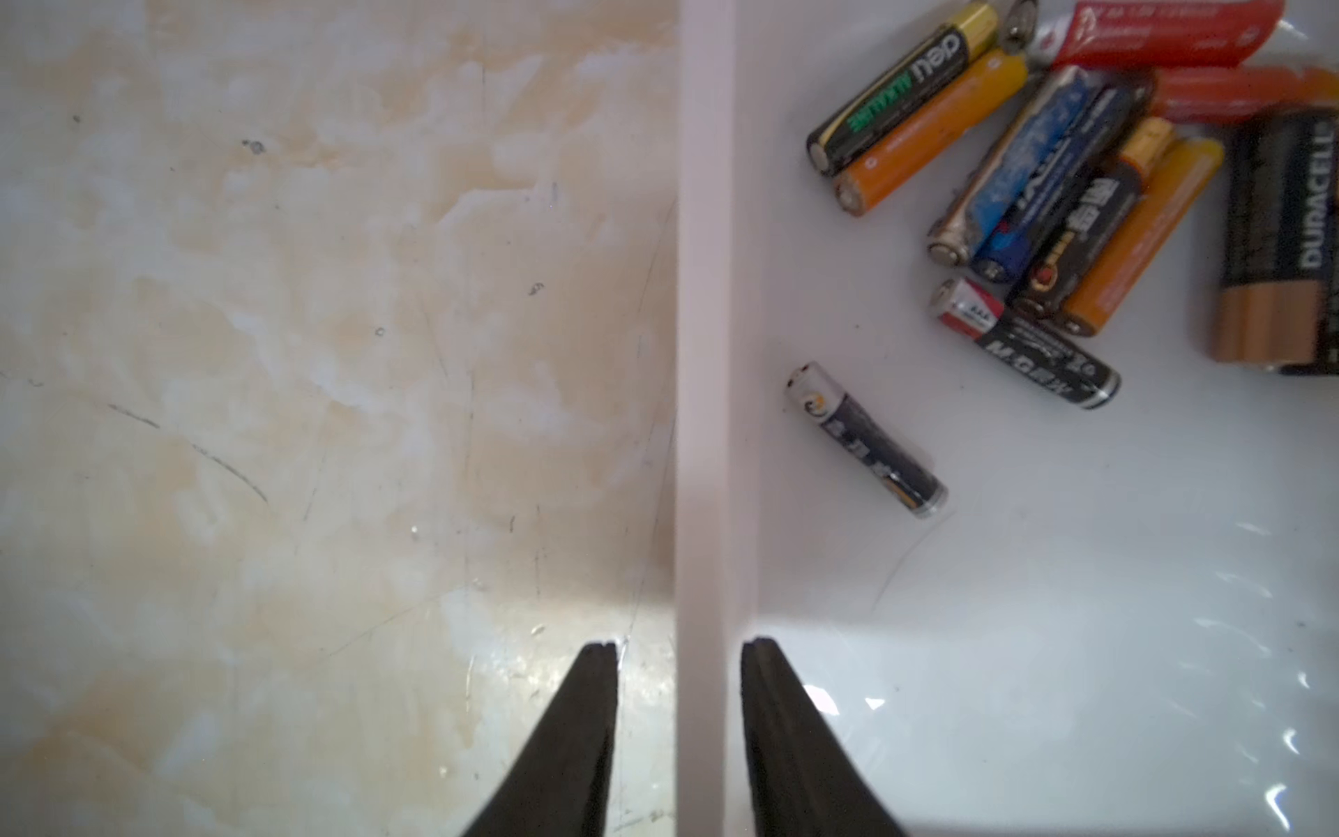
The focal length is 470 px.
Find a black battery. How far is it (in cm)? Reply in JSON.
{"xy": [816, 390], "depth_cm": 11.3}
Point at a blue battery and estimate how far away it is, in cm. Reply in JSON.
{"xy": [1039, 210], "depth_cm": 10.2}
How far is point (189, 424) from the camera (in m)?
0.12
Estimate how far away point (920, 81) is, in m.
0.10
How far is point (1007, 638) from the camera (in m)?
0.12
